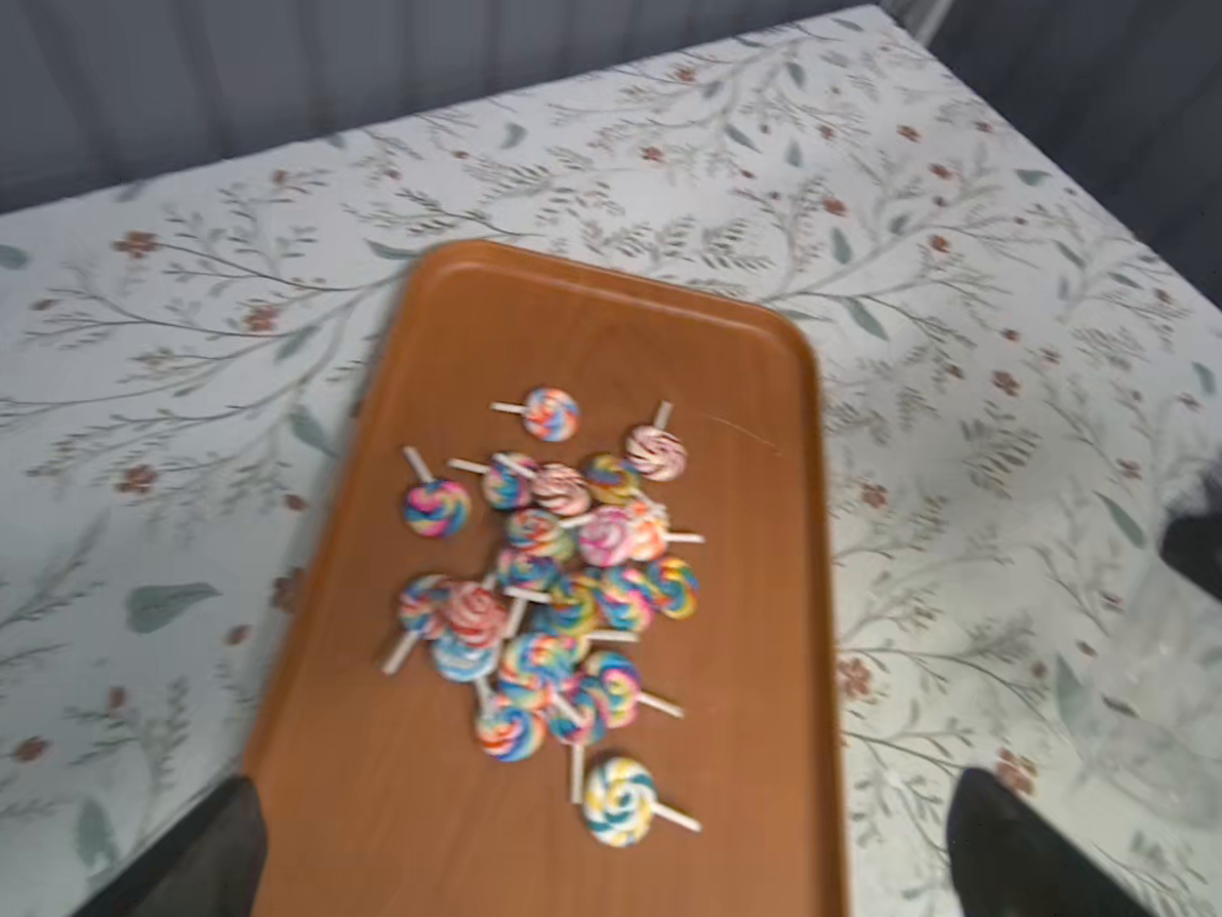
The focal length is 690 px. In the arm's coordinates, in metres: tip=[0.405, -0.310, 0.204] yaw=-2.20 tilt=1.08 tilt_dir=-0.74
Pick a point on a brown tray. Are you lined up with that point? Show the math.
Brown tray: pixel (447, 906)
Spot straight below the gripper: (505, 873)
Offset right in the picture: about -0.019 m
Offset up in the picture: about -0.009 m
Picture right, in the arm's axes = (cos(yaw), sin(yaw)) = (cos(-2.20), sin(-2.20)) = (-0.589, -0.808)
Picture up, in the arm's axes = (-sin(yaw), cos(yaw)) = (0.808, -0.589)
Move = offset right * picture right + offset up * picture up = -0.019 * (-0.589, -0.808) + (-0.009) * (0.808, -0.589) = (0.004, 0.021) m
New position = tip + move = (0.405, -0.310) + (0.004, 0.021) = (0.409, -0.289) m
Length of the move = sqrt(0.004^2 + 0.021^2) = 0.021 m
Lined up (within 0.02 m)? 0.021 >= 0.02, so no
